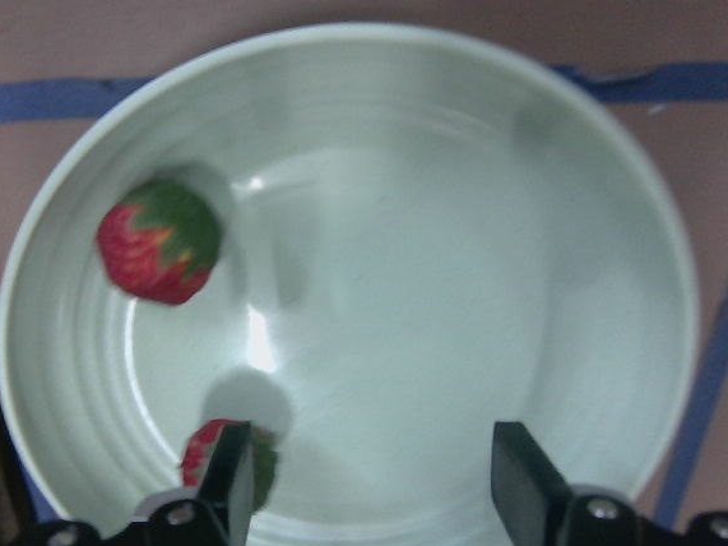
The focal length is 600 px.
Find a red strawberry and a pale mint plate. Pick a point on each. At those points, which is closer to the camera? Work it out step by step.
Red strawberry: at (160, 236), depth ≈ 14.5 cm
Pale mint plate: at (454, 258), depth ≈ 17.2 cm
Compare the depths: 14.5 < 17.2
Closer: red strawberry
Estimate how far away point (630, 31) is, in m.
0.15
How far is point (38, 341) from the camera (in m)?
0.17
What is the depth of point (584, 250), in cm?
16.5
